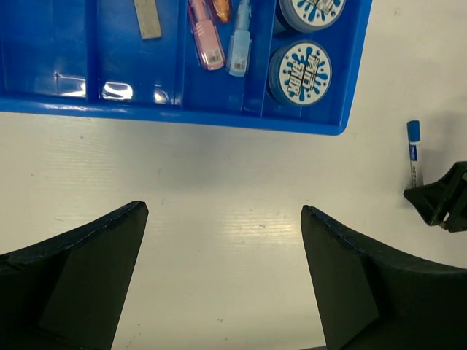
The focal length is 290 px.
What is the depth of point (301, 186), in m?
0.410
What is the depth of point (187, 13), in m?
0.300
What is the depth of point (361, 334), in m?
0.080
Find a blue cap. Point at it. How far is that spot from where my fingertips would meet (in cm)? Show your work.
Where the fingertips would meet: at (221, 209), depth: about 14.9 cm
Blue cap: at (412, 125), depth: about 43.1 cm
Ahead = object depth - fingertip depth = 43.1 - 14.9 = 28.2 cm
Right of the fingertips: about 27.8 cm
Down from the fingertips: about -9.5 cm
Distance = sqrt(ahead^2 + right^2 + down^2) = sqrt(28.2^2 + 27.8^2 + (-9.5)^2) = 40.7 cm
